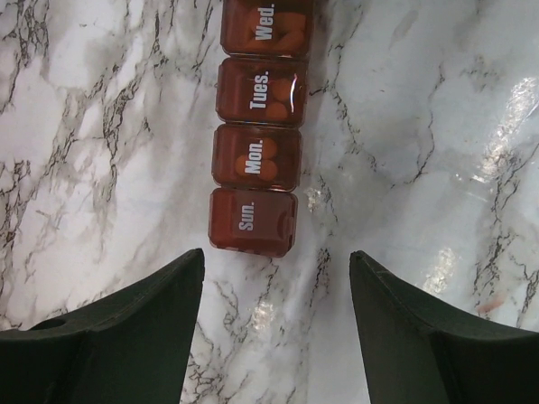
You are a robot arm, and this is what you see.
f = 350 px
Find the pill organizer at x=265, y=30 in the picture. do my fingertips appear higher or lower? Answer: lower
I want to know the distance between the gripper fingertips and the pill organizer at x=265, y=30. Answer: ~9.9 cm
